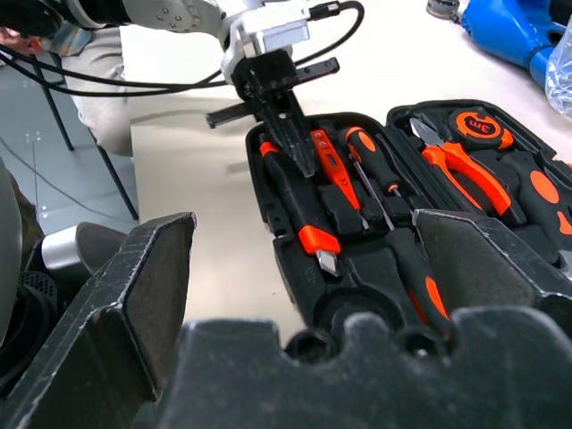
The distance between the camera and the stubby utility knife located at [300, 210] comes out to 27.1 centimeters.
The difference in camera distance, point [132, 140] minus point [176, 251], is 26.6 centimeters.
The camera sees point [144, 155] at a depth of 33.5 centimeters.
In terms of distance to the camera, between point [537, 158] and point [223, 248] the larger belongs to point [537, 158].
The z-distance from the camera to point [307, 138] is 29.4 centimeters.
